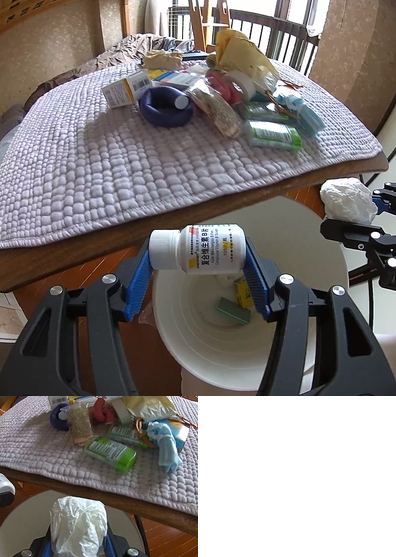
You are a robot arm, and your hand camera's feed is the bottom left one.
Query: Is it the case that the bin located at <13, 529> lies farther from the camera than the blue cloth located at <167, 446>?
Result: yes
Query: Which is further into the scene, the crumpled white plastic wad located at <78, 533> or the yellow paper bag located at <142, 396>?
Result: the yellow paper bag
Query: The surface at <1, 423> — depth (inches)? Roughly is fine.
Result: 13 inches
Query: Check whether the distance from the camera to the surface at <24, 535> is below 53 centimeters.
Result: yes
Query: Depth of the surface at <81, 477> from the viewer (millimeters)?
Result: 173 millimeters
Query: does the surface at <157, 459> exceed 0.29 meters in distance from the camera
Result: no
